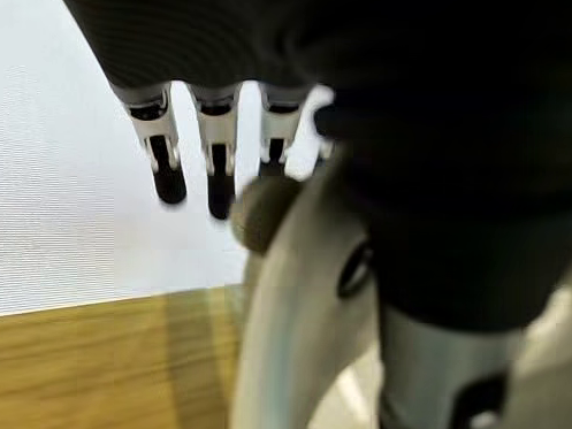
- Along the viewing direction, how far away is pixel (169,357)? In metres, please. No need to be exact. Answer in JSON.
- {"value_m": 0.12}
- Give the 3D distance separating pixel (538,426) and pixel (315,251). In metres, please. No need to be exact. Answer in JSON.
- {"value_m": 0.12}
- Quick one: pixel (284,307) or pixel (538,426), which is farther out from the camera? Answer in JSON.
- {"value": "pixel (538,426)"}
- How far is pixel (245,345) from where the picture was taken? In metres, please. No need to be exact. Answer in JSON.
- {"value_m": 0.07}
